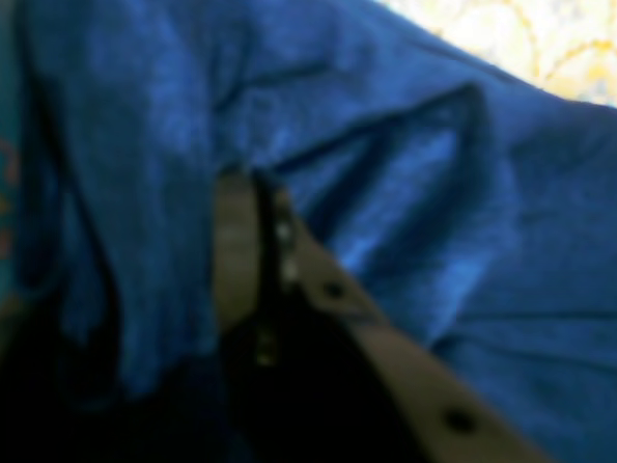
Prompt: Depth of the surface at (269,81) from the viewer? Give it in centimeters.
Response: roughly 12.7 cm

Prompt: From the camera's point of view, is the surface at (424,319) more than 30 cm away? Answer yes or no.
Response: no

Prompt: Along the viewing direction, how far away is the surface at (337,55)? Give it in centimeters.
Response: roughly 13.2 cm

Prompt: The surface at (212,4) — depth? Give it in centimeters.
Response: roughly 11.7 cm

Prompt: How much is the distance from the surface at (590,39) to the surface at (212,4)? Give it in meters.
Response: roughly 0.114 m

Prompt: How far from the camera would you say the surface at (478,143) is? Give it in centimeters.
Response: roughly 14.9 cm

